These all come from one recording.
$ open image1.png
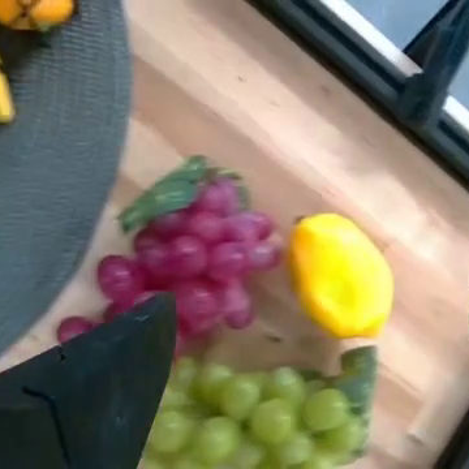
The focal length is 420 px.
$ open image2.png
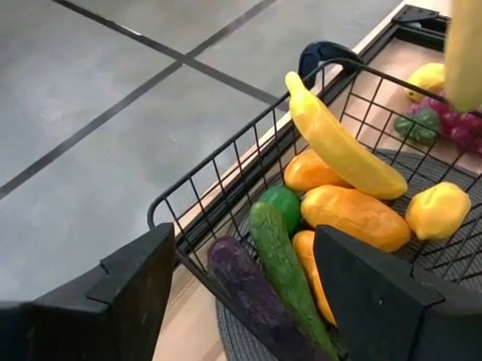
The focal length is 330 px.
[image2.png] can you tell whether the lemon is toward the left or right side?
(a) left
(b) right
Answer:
(b) right
